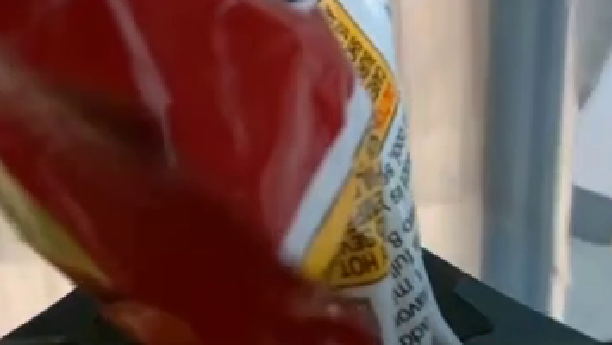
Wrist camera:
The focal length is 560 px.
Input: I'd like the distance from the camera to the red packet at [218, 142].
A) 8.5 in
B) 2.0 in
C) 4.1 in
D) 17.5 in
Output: B
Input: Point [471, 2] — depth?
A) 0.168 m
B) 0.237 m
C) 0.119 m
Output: B
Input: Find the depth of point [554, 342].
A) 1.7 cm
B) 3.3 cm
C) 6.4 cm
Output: C
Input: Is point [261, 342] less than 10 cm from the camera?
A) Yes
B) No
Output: A
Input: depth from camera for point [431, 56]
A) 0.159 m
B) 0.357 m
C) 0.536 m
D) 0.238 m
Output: D
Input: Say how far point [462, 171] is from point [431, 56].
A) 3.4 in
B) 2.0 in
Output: B
